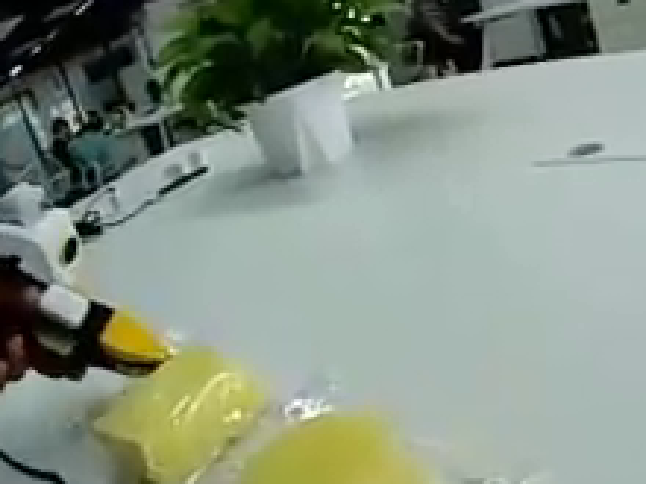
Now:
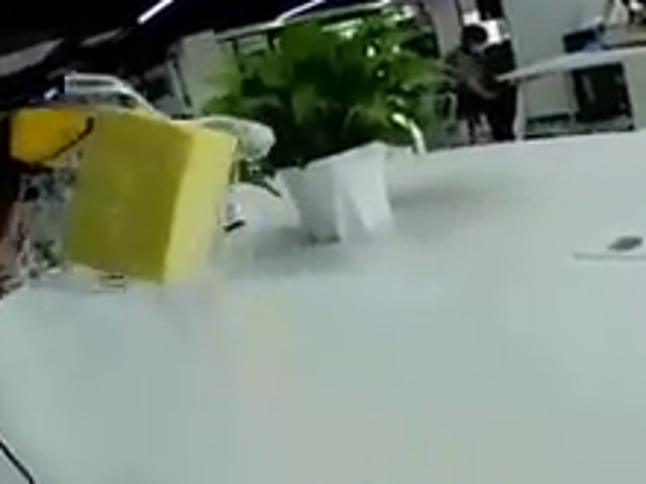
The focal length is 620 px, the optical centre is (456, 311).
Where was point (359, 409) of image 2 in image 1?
[319, 315]
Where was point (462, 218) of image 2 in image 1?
[424, 141]
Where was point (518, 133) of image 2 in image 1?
[484, 71]
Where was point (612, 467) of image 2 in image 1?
[571, 346]
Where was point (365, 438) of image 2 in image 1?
[324, 340]
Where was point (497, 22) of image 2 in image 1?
out of view
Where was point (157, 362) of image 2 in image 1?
[124, 300]
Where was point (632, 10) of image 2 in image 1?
out of view
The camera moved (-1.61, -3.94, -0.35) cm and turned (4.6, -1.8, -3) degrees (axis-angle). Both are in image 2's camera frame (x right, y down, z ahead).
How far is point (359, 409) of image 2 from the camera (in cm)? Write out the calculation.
Same point in image 1: (319, 315)
Lens distortion: small
Corrected for the turn = (319, 315) rotated by (-4.6, 1.8, 3) degrees = (338, 358)
Parallax in y = 358 - 409 = -51 px
Pixels from centre = 358 - 311 = 47 px
Depth = (focal length × move down - pixels from centre × move ahead) / parallax = (620 × (-3.94) - 47 × (-0.35)) / (-51) = (-2442.8 - (-16.45)) / (-51) = -2426.35 / (-51) = 47.6 cm
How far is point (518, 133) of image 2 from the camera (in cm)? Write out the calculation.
Same point in image 1: (484, 71)
Lens distortion: too large to triangulate
Depth ≈ 443.5 cm
